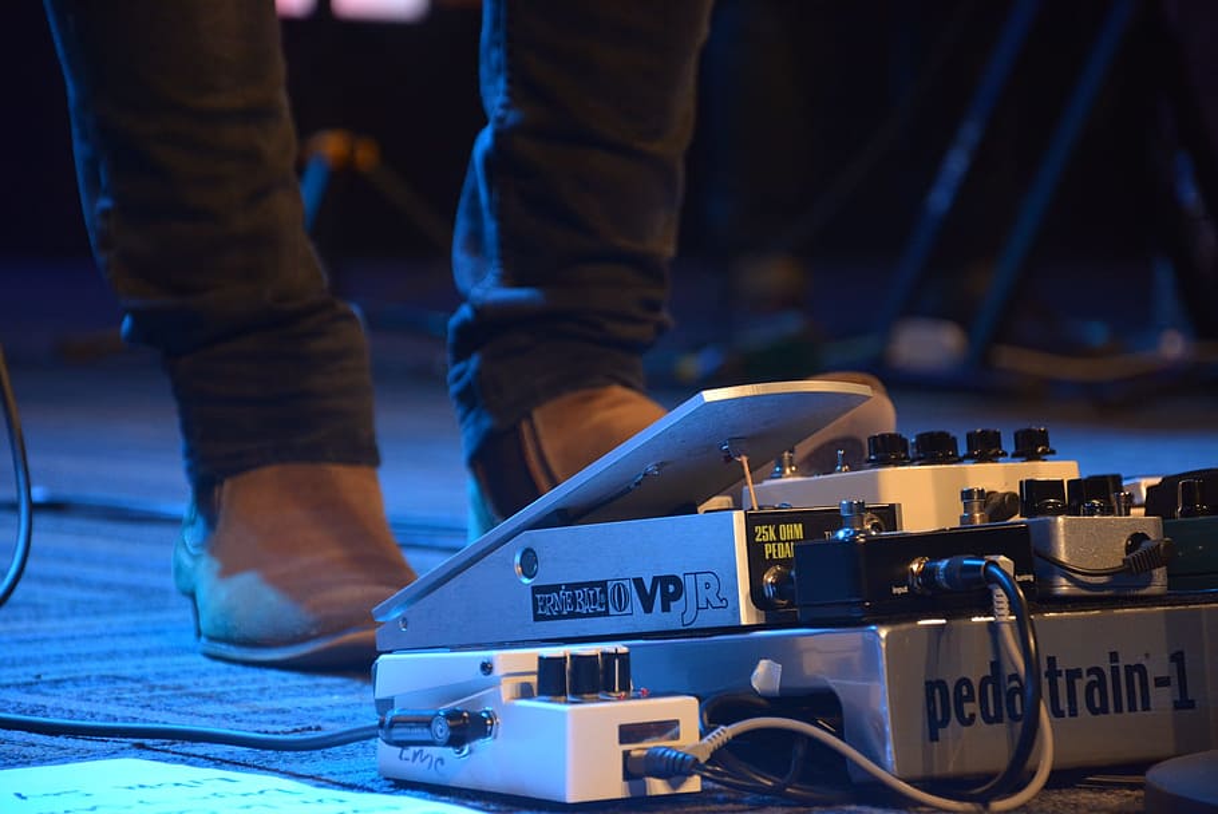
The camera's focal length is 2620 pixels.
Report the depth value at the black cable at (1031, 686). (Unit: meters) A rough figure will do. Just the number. 1.4
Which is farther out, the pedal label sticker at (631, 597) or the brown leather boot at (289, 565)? brown leather boot
